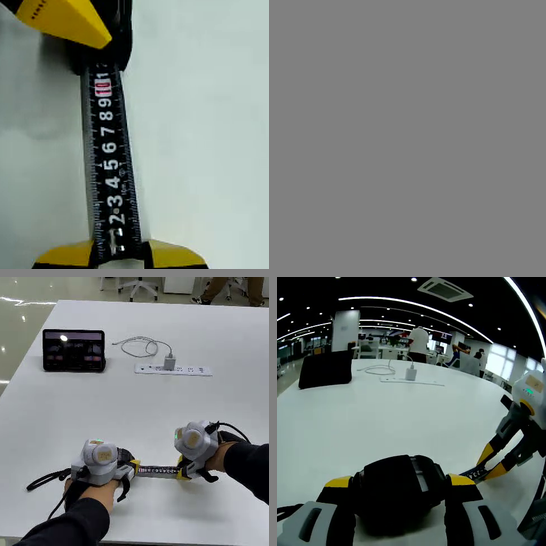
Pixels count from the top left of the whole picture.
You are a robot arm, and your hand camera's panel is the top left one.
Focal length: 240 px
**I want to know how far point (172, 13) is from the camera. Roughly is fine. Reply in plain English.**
194 millimeters.

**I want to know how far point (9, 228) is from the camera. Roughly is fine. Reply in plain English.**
126 millimeters.

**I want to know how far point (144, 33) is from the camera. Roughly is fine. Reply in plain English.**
183 millimeters.

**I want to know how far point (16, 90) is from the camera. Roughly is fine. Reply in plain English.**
158 millimeters.

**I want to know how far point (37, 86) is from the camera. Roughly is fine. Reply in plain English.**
160 millimeters.

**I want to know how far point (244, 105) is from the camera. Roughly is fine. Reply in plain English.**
165 millimeters.

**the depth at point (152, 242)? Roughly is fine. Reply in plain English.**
Close to 107 millimeters.

